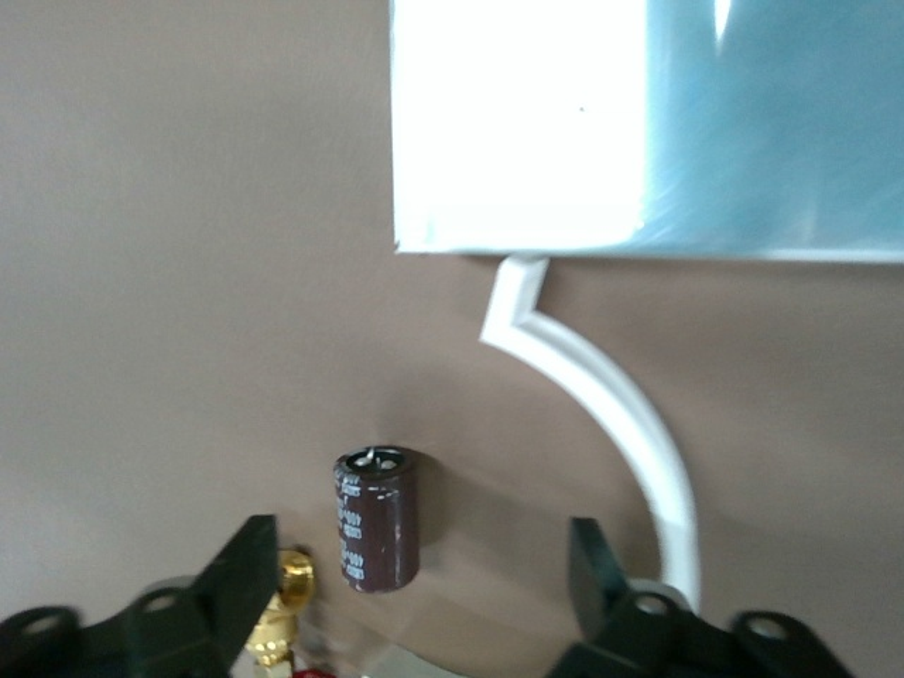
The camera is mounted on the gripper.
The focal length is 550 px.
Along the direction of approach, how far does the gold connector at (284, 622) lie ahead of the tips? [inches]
About 2.3 in
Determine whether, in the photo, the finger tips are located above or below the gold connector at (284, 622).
Above
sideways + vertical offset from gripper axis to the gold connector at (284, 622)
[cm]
Left 6.2 cm / down 5.9 cm
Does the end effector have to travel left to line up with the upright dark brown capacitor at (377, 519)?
Yep
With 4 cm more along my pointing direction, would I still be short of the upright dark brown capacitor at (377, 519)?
Nope
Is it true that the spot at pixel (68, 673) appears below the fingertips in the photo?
Yep
